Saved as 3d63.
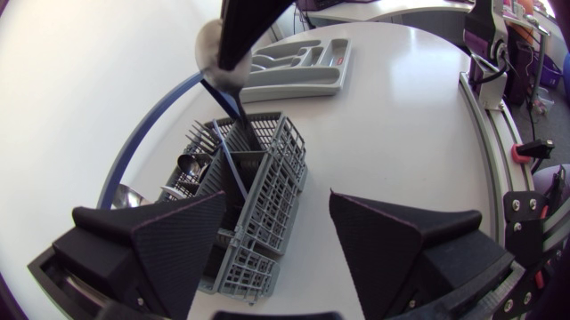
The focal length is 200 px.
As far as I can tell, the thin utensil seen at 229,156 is 245 mm from the camera.
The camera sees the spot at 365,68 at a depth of 451 mm.
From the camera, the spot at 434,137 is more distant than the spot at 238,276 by 105 mm.
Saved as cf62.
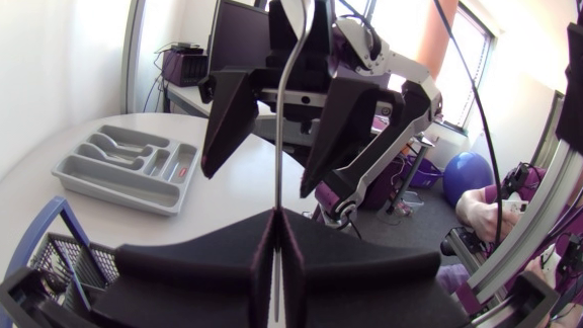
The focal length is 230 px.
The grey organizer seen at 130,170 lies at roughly 438 mm from the camera.
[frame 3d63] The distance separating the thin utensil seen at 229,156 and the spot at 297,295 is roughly 198 mm.
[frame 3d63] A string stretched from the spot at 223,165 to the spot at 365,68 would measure 419 mm.
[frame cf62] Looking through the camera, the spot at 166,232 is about 400 mm away.
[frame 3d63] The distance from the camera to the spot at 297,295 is 197 mm.
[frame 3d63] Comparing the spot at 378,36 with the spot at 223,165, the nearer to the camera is the spot at 223,165.
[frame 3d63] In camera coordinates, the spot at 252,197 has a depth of 181 mm.
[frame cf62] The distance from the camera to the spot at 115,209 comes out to 389 mm.
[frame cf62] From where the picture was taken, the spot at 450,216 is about 2137 mm away.
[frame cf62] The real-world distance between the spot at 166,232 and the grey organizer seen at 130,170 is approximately 178 mm.
